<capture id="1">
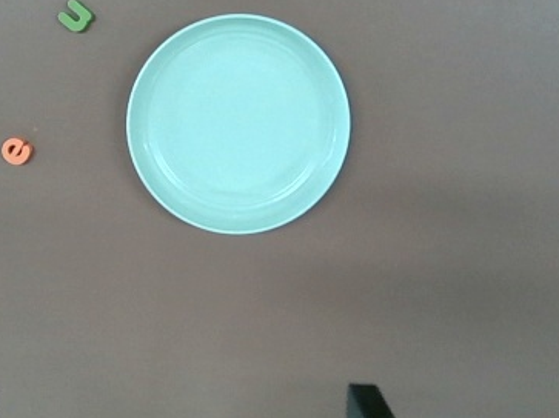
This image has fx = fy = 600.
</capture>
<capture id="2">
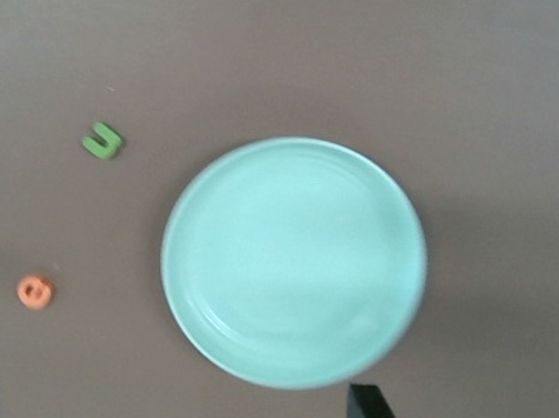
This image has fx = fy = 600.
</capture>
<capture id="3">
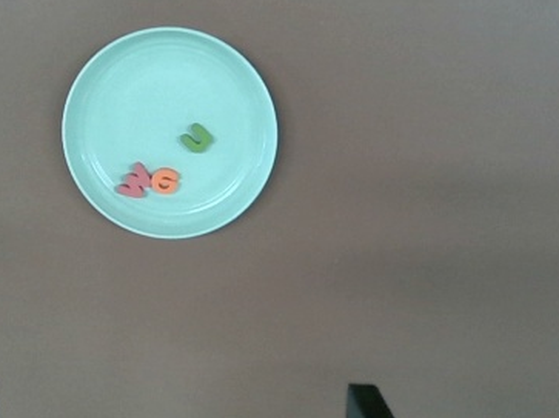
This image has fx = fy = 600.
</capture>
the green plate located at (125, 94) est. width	19.9 centimetres
